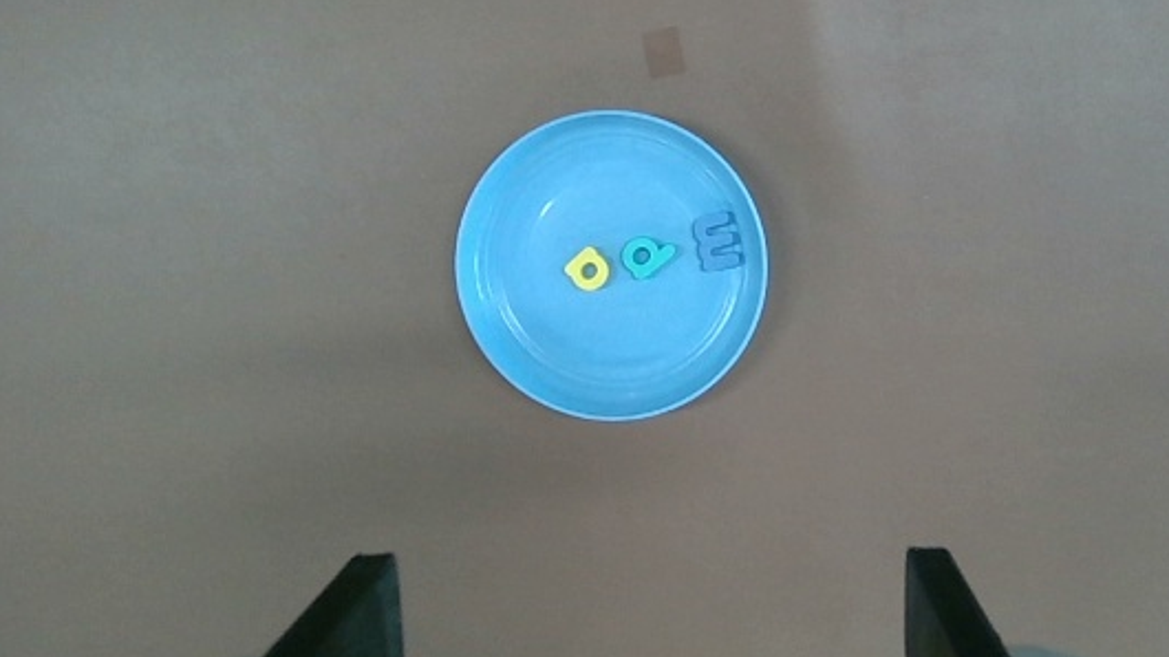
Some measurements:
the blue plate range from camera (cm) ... 56.4
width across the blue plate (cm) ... 19.7
